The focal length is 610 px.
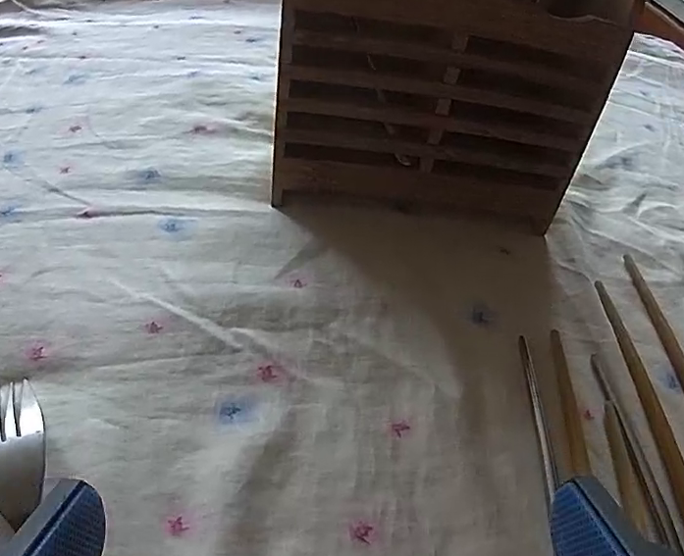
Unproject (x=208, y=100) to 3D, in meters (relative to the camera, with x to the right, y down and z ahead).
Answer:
(-0.077, -0.105, 0.340)

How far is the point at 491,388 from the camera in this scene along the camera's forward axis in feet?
0.727

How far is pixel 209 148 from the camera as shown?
306 millimetres

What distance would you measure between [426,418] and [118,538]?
0.366 ft

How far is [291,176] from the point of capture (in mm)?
271

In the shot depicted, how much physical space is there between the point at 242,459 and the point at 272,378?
34 millimetres

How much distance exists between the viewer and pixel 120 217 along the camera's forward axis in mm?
259

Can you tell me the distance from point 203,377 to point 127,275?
0.196 ft

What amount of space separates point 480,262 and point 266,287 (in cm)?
10.0

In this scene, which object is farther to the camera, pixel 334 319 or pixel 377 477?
pixel 334 319

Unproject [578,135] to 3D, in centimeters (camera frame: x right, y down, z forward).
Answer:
(10.8, -6.6, 25.9)

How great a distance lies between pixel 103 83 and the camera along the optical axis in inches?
13.63

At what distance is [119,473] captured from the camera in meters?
0.175

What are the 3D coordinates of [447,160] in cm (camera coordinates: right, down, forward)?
(4.9, -5.5, 27.4)

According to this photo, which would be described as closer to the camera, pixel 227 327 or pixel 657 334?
pixel 227 327

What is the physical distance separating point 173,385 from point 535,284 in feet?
0.539

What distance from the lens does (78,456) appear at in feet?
0.577

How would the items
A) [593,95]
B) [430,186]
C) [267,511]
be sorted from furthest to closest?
[430,186], [593,95], [267,511]

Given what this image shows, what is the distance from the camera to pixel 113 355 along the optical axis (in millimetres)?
206

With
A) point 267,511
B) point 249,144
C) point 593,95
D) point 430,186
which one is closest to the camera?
point 267,511

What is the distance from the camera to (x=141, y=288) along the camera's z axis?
0.755 feet

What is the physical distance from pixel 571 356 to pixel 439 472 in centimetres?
8.5

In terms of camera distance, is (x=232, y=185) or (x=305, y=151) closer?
(x=305, y=151)
